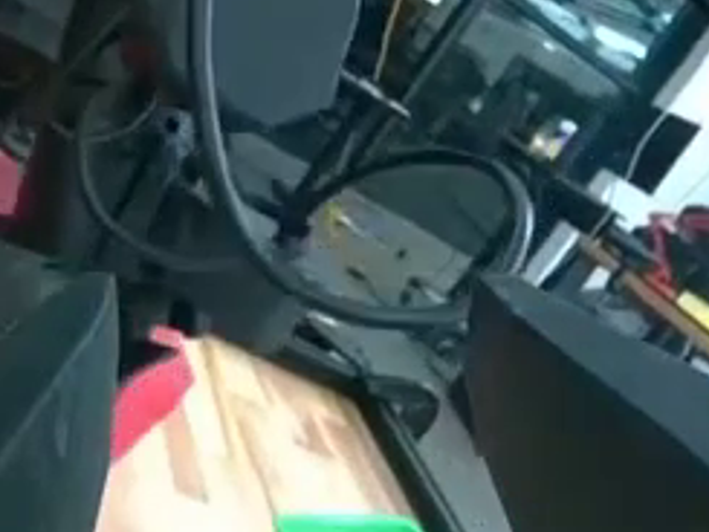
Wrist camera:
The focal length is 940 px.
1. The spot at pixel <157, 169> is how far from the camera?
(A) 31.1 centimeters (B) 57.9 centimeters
A
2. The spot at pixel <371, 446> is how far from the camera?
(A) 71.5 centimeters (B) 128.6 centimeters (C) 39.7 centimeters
A
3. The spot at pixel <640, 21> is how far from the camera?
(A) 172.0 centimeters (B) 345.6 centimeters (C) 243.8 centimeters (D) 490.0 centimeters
D
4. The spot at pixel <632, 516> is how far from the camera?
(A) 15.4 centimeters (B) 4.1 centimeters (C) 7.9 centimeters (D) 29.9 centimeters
C
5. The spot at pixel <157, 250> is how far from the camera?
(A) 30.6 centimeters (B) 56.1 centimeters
A
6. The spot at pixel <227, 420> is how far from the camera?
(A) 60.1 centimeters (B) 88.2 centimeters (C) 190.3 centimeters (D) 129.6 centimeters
A
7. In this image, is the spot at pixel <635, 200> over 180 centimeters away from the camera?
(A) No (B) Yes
B
